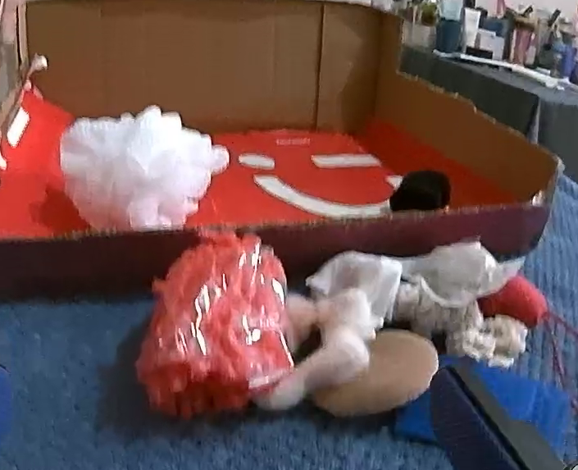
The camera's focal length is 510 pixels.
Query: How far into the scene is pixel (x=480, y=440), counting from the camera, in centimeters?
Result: 8.6 cm.
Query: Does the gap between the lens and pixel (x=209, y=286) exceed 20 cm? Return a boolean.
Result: False
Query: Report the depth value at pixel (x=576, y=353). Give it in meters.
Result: 0.235 m.
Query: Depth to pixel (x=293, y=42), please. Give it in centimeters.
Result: 46.8 cm.
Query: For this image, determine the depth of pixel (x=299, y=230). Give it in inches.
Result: 9.7 in.
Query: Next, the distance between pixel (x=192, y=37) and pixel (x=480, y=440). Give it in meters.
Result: 0.429 m.
